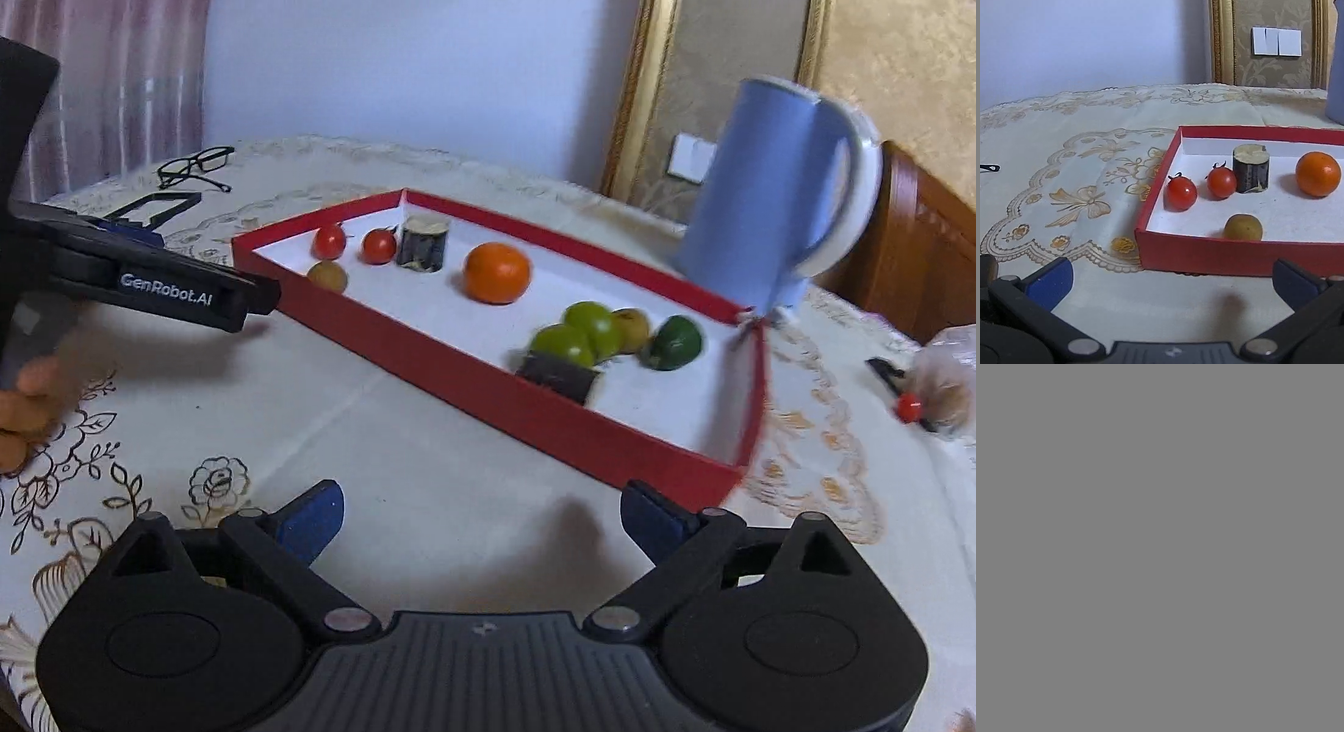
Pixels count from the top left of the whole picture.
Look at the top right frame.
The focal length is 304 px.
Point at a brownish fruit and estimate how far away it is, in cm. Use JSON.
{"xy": [1243, 228], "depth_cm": 19.5}
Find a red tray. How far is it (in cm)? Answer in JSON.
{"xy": [1304, 257], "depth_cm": 16.6}
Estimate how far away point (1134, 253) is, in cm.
21.2
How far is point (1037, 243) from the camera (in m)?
0.23
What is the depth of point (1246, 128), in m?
0.33
